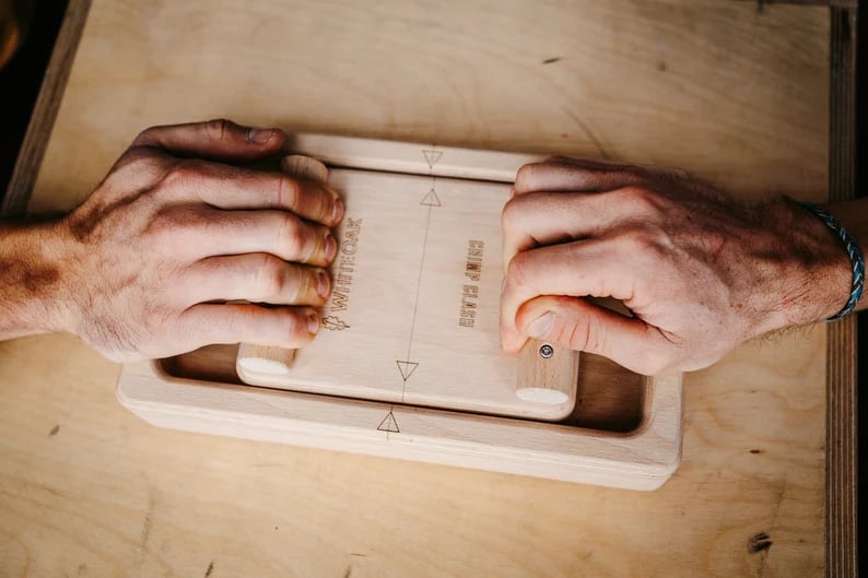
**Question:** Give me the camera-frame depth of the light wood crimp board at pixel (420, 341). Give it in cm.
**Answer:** 45.8 cm

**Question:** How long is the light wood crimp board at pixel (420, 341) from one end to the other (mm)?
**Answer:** 303 mm

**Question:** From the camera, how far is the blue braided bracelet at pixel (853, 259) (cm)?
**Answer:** 45.6 cm

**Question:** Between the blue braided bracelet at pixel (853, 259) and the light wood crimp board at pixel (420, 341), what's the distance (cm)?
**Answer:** 24.1 cm

